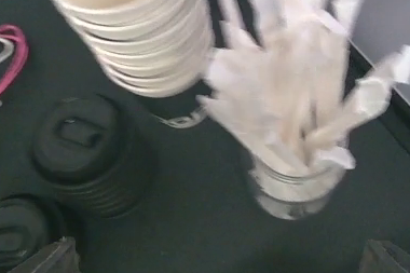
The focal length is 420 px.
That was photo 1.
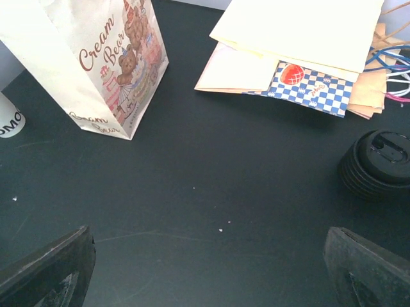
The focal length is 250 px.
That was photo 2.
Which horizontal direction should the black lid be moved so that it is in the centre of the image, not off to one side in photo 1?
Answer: Right.
